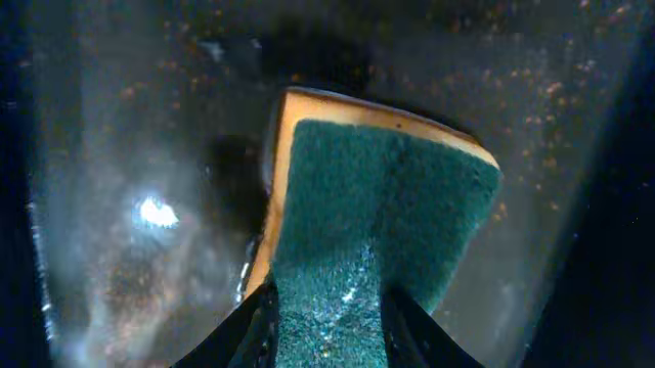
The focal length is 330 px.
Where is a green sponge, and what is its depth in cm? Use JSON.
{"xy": [390, 192], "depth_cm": 7.6}
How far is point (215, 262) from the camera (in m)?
0.111
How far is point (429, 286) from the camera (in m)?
0.086
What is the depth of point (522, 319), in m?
0.128
